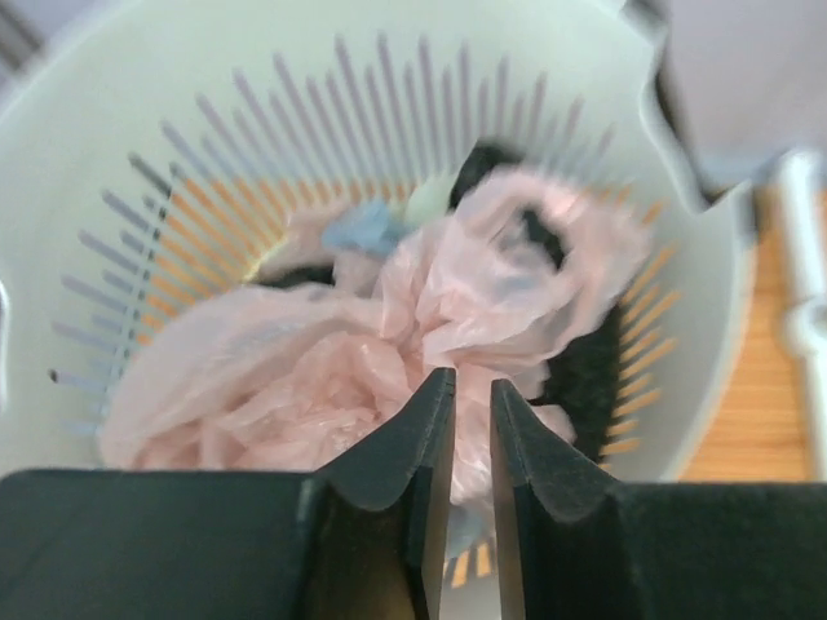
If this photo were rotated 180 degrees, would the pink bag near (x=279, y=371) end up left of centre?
No
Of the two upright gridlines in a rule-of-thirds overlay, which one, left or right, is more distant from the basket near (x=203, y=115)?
Right
